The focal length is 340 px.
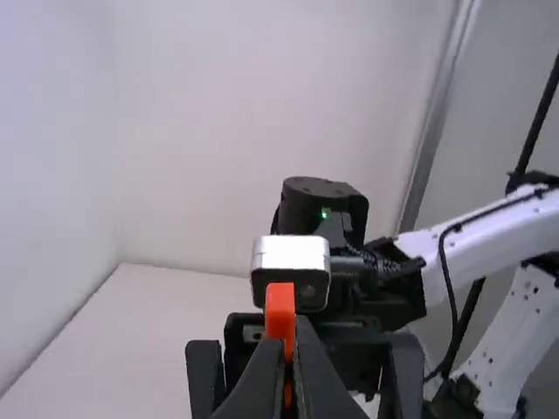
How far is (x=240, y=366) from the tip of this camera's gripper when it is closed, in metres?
0.150

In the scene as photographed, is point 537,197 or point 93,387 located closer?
point 537,197

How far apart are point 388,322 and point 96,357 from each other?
61.8 centimetres

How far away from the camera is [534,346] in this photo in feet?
1.310

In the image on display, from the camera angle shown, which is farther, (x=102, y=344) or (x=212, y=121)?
(x=212, y=121)

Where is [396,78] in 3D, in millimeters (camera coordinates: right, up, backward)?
(277, 337, -853)

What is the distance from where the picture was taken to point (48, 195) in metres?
0.649

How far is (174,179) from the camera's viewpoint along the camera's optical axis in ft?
3.041

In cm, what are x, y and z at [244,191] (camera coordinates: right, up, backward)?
(-11.8, 5.9, -94.2)

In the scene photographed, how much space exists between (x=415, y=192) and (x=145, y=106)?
743 mm

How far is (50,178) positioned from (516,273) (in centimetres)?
78.7

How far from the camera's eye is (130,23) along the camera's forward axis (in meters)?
0.805

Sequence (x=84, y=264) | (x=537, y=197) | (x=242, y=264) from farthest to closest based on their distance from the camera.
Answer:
(x=242, y=264) > (x=84, y=264) > (x=537, y=197)

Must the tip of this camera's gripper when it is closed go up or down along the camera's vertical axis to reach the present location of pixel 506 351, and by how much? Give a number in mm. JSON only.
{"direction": "down", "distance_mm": 133}

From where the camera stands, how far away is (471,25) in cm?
78.5

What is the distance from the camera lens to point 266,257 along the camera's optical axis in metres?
0.174

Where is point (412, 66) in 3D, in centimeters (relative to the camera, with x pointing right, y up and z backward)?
(31.3, 36.5, -84.5)

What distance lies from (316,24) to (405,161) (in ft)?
1.364

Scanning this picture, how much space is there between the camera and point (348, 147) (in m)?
0.908

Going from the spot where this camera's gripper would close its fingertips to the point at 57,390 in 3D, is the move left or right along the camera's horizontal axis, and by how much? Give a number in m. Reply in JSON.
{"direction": "left", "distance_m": 0.394}

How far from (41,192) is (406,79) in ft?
2.777

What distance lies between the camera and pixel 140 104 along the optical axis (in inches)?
34.02

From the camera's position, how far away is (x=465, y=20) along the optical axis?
790 mm

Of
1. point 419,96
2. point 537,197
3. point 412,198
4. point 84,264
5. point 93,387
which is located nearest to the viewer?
point 537,197

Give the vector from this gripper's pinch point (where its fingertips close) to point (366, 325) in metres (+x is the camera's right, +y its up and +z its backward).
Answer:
(0.051, -0.038, -0.124)

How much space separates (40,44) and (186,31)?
1.062 ft

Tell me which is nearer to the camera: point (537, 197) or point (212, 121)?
point (537, 197)
